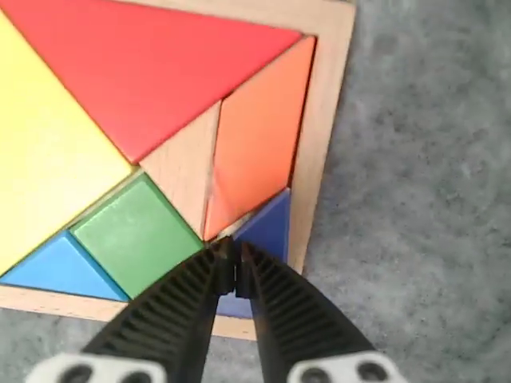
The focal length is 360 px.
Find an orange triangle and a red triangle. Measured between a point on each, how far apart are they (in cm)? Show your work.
Orange triangle: at (259, 136), depth ≈ 12.4 cm
Red triangle: at (152, 72), depth ≈ 11.8 cm
Gap in the image plane ≈ 4.0 cm
Depth gap = 12.4 - 11.8 = 0.6 cm
Total distance = √(gap in the image plane² + depth gap²) = √(4.0² + 0.6²) = 4.0 cm
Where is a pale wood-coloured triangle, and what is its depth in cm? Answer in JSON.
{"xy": [184, 171], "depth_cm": 12.8}
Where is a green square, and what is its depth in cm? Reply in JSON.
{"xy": [136, 234], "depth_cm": 13.3}
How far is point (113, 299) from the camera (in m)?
0.14
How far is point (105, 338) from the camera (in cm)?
8.4
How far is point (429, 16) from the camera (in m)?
0.12
